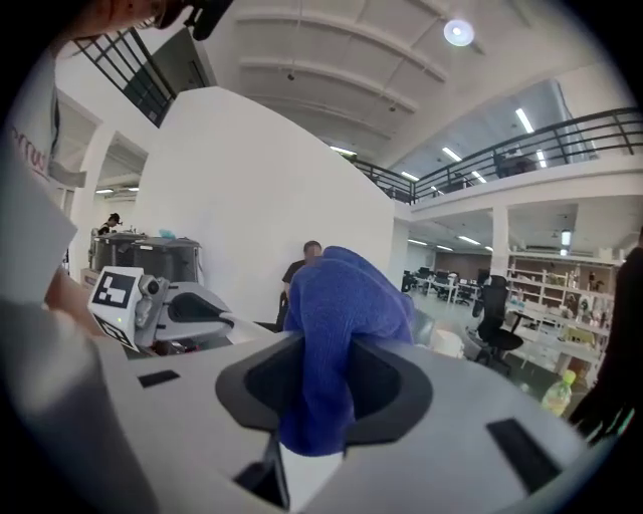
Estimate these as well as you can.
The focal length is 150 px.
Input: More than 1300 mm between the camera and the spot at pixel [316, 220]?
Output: yes
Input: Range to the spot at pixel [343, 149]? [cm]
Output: 565.7 cm
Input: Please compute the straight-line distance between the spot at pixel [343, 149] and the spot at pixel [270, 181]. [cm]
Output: 567.7 cm
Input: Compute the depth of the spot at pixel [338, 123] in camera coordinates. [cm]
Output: 464.9 cm
